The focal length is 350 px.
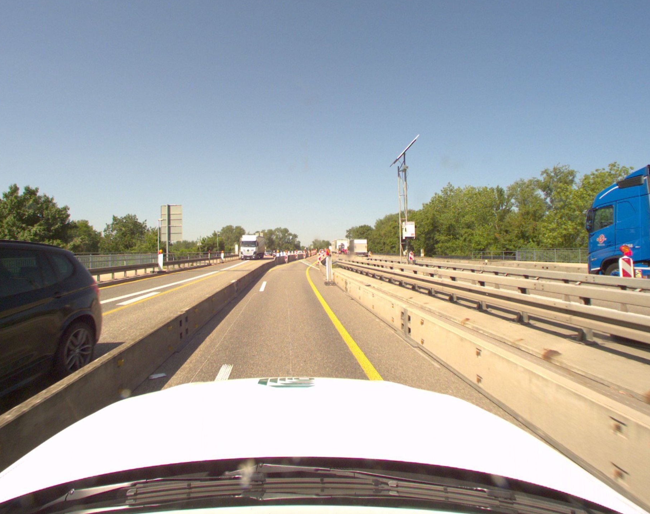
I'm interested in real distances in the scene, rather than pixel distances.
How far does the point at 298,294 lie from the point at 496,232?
133 feet

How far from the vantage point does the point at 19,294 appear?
9.22 ft

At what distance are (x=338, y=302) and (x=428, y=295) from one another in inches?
110

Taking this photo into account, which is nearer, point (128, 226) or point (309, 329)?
point (309, 329)

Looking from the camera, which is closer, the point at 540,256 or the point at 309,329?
the point at 309,329

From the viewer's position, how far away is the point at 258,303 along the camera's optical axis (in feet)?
31.8

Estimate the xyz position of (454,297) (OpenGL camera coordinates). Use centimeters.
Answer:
(335, -104, -970)

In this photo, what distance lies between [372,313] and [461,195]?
55654 mm

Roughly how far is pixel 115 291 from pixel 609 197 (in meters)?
15.4

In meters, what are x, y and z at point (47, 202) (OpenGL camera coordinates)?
(-21.99, 4.24, -24.74)

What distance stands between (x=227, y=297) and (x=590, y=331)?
25.1 feet

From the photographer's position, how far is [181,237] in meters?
35.9

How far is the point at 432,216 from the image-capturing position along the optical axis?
59002 mm

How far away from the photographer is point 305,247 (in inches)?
2519

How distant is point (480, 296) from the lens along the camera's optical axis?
7814 mm

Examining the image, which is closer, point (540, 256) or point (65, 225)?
point (65, 225)

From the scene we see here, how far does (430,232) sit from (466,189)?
10011 mm

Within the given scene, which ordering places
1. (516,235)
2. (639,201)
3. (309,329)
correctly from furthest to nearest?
(516,235) → (639,201) → (309,329)

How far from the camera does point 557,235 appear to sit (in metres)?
35.7

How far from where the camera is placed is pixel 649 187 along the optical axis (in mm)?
11710

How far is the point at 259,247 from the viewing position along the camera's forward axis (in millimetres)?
55824

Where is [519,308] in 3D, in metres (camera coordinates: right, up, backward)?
(3.36, -0.88, -6.61)

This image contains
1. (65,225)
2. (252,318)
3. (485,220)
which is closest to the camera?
(252,318)
